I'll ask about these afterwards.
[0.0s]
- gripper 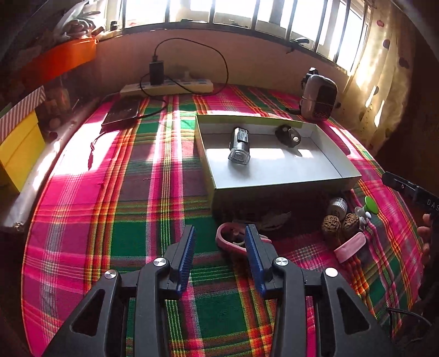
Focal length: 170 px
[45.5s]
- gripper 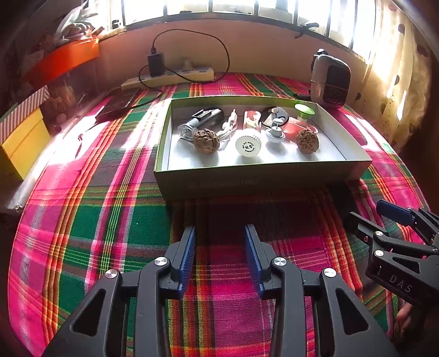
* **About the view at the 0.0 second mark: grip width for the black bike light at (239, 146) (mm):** 27
